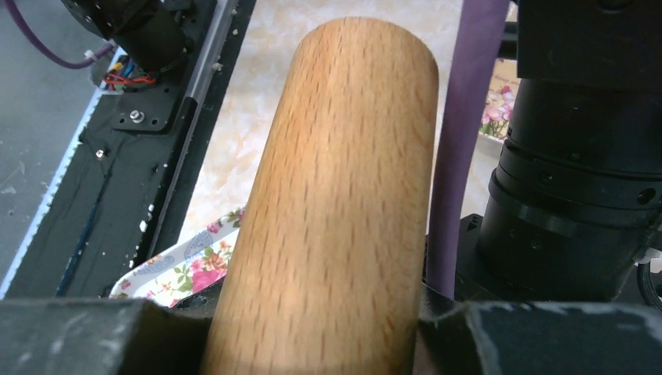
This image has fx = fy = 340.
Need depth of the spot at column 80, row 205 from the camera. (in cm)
It's roughly 33.1 cm from the lens.
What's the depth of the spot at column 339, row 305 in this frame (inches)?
That's 2.5 in.
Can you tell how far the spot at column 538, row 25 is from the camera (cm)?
7.6 cm, roughly.
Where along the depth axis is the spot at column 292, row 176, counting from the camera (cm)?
Maybe 7.7 cm.
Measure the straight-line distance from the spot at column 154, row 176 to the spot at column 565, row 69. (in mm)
The distance is about 345 mm.
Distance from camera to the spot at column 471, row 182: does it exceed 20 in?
no
